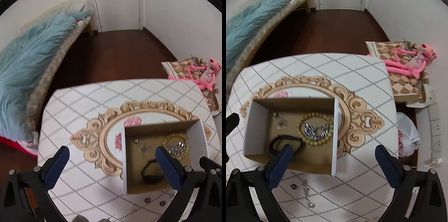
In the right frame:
[INFO] the open cardboard box at column 257, row 117 observed depth: 186 mm
[INFO] the point at column 254, row 123 z distance from camera: 173 mm
[INFO] lens-to-table at column 351, row 68 distance: 272 mm
[INFO] camera proximity the white plastic bag at column 408, row 136 vs the point at column 356, row 200: the point at column 356, row 200
[INFO] camera depth of the pink plush toy at column 411, row 63: 481 mm
[INFO] farther from camera (the point at column 297, row 202 vs the point at column 404, row 45): the point at column 404, row 45
[INFO] nearest to cam (the point at column 264, row 44|the point at column 325, row 82): the point at column 325, row 82
